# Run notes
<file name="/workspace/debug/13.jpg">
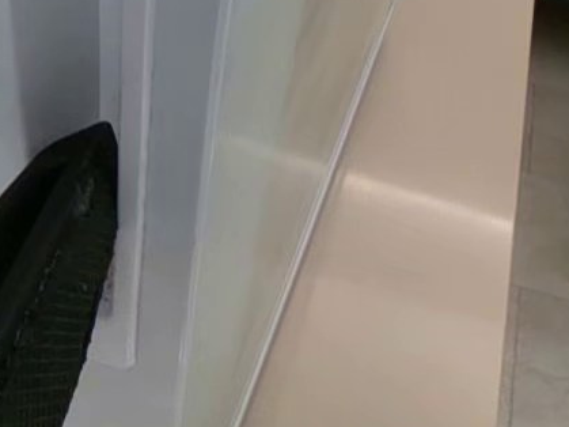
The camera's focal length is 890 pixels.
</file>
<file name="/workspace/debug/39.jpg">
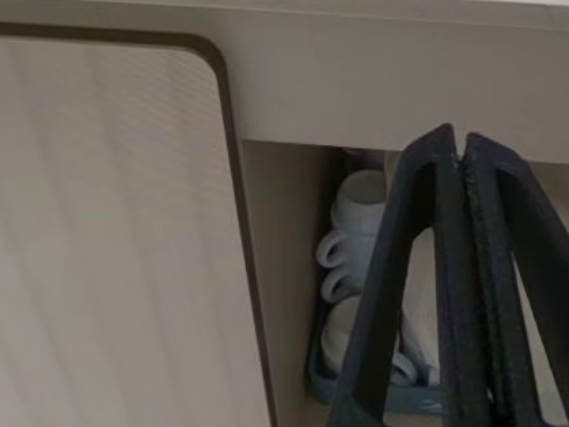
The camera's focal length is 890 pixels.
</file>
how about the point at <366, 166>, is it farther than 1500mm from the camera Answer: No
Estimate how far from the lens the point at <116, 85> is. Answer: 506mm
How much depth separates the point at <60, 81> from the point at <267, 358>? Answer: 163mm
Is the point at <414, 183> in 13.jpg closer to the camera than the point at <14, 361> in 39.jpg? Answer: Yes
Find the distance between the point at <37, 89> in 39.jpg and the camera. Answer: 522mm
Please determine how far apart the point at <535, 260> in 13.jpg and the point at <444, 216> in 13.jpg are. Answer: 1289mm
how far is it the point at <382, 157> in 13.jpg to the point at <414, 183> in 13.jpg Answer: 24mm
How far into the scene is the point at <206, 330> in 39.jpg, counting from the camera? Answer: 642mm
